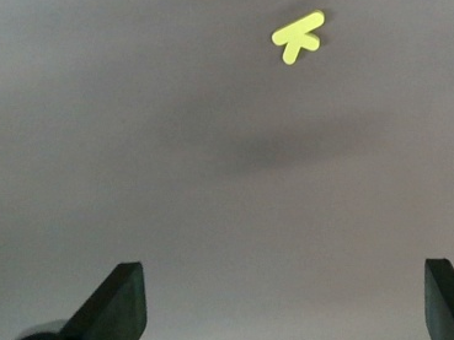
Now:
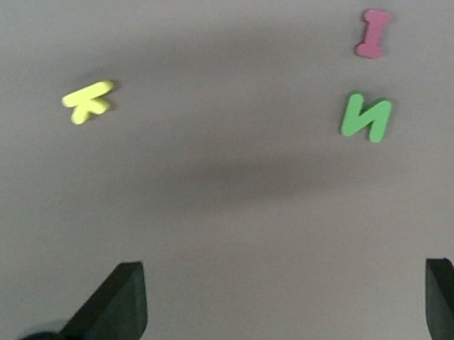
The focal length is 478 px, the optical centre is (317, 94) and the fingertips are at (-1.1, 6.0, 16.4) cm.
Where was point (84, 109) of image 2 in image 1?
[296, 46]
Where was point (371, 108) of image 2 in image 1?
out of view
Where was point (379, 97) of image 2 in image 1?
out of view
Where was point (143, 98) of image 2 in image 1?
[358, 29]
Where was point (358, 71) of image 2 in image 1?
out of view
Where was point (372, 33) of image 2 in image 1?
out of view
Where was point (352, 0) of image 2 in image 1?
out of view
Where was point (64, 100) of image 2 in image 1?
[273, 37]
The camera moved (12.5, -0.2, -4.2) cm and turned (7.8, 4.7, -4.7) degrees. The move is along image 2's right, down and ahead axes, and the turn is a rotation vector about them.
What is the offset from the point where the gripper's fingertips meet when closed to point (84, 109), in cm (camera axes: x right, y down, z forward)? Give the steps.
Match in image 1: (296, 46)
Lens distortion: small
With the camera's turn undone = (296, 46) rotated by (-7.8, -4.7, 4.7) degrees = (258, 108)
Disparity in x = 258 - 84 = 174 px
Pixels from centre = 258 - 317 = -59 px
Depth = (focal length · move right - pixels from centre · move ahead) / disparity = (478 · 12.5 - (-59) · (-4.2)) / 174 = (5975 - 247.8) / 174 = 5727.2 / 174 = 32.9 cm
Right of the camera ≈ -16.2 cm
Down from the camera ≈ 1.1 cm
From the fingertips = (right, down, depth) - fingertips = (-16.2, 1.1, 32.9) - (-1.1, 6.0, 16.4) = (-15.1, -4.9, 16.5) cm
Between the fingers? no
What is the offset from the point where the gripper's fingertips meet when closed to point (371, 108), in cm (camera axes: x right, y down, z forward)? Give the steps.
Match in image 1: out of view, so can't triangulate
Depth by eye ≈ 33.1 cm
Right of the camera = (x - centre x) · depth / focal length = (371 - 317) · 33.1 / 478 = 3.7 cm
Down from the camera = (y - centre y) · depth / focal length = (108 - 94) · 33.1 / 478 = 1.0 cm
From the fingertips = (right, down, depth) - fingertips = (3.7, 1.0, 33.1) - (-1.1, 6.0, 16.4) = (4.8, -5.0, 16.7) cm
Between the fingers? no
